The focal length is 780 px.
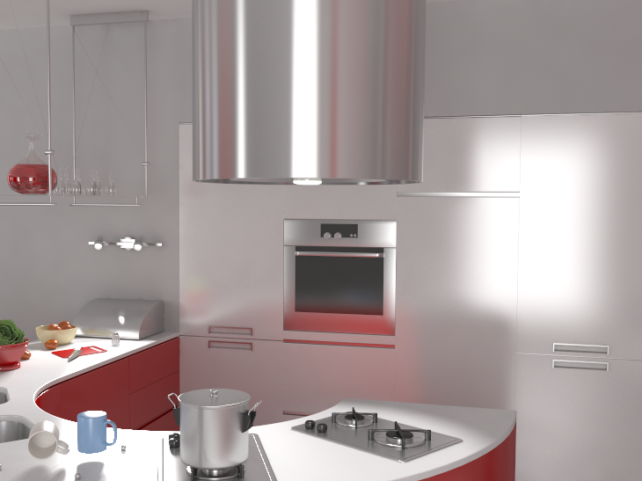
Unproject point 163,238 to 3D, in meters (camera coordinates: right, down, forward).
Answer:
(-0.88, -0.01, 4.30)

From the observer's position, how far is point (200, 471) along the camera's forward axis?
6.59 ft

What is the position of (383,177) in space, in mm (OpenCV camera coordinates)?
(156, -158, 1953)

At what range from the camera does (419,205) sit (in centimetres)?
397

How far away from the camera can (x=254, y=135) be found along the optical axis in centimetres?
191

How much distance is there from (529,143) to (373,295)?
1.08 meters

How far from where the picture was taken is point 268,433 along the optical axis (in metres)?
2.40

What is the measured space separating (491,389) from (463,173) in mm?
1084

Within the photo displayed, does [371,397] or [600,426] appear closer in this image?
[600,426]

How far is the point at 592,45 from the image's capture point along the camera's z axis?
3.75 meters

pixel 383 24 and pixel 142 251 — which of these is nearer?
pixel 383 24

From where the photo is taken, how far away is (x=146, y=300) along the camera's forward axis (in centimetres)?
431

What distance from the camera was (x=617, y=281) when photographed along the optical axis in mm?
3766

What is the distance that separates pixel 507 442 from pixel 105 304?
2.51 metres

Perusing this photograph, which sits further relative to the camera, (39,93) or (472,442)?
(39,93)

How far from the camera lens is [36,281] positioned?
4.50m

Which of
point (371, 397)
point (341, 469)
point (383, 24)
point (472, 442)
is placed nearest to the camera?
point (383, 24)

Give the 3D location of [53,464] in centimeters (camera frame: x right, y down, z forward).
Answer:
(-72, 61, 208)

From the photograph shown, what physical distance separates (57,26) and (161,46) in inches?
25.8

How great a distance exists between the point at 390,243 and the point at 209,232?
99 cm

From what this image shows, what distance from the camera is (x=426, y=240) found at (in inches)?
156

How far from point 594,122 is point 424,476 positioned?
2.30 m

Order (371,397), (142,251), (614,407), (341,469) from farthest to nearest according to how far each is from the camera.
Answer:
(142,251) → (371,397) → (614,407) → (341,469)
